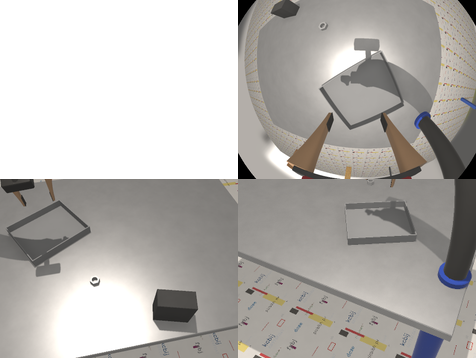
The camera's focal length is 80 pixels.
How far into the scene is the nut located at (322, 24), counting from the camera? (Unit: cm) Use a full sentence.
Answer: The scene depth at the nut located at (322, 24) is 19.8cm.
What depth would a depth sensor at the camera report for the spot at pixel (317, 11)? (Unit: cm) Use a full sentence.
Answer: The range from the camera to the spot at pixel (317, 11) is 18.3cm.
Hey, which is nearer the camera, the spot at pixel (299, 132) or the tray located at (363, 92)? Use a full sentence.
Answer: Measured from the camera, the closer of the spot at pixel (299, 132) and the tray located at (363, 92) is the tray located at (363, 92).
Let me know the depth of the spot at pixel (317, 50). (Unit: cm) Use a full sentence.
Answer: The distance from the camera to the spot at pixel (317, 50) is 23.2cm.
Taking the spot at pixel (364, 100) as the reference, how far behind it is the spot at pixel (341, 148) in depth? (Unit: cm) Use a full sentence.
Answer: Along the viewing axis, the spot at pixel (341, 148) lies beyond the spot at pixel (364, 100) by 111.7cm.
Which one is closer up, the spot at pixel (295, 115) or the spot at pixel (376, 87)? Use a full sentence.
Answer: Of the spot at pixel (295, 115) and the spot at pixel (376, 87), nearest the camera position is the spot at pixel (376, 87).
